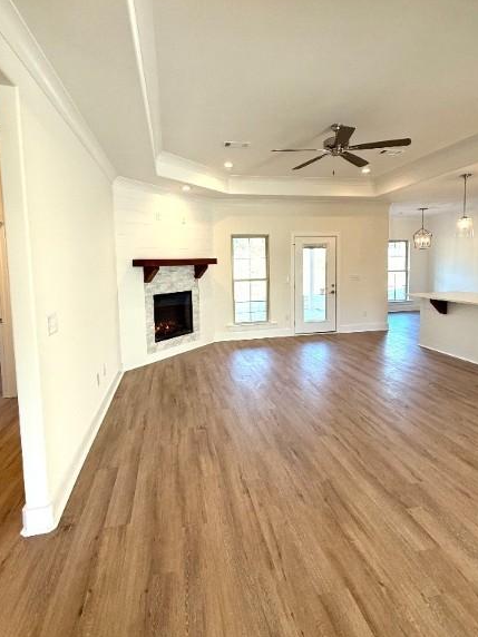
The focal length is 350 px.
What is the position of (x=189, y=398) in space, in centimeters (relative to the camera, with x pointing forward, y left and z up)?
(408, 55, -87)

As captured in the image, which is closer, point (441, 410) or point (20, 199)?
point (20, 199)

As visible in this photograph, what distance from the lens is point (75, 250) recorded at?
2836mm

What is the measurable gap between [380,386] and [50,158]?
4007mm

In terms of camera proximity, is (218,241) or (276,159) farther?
(218,241)

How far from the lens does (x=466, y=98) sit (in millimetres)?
3118

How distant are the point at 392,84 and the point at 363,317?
17.5 ft

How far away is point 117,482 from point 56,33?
9.01 feet

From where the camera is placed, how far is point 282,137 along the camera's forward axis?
13.3 ft

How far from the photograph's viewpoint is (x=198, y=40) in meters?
2.21

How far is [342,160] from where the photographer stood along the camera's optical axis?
17.2 ft

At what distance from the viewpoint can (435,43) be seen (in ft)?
7.48

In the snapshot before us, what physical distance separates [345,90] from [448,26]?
3.10ft

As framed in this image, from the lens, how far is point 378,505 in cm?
227

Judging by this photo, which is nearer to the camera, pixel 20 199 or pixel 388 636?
pixel 388 636

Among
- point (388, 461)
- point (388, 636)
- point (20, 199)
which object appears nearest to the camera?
point (388, 636)

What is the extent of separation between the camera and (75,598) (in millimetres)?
1711

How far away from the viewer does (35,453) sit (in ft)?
6.75

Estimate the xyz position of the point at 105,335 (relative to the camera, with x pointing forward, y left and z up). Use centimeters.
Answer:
(402, 150, -17)

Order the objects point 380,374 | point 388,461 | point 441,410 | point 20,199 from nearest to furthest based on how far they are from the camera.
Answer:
point 20,199 → point 388,461 → point 441,410 → point 380,374

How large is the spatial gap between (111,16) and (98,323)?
2.69m

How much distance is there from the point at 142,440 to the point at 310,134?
3696 mm

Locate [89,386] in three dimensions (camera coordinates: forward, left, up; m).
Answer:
(3.21, 1.32, -0.59)
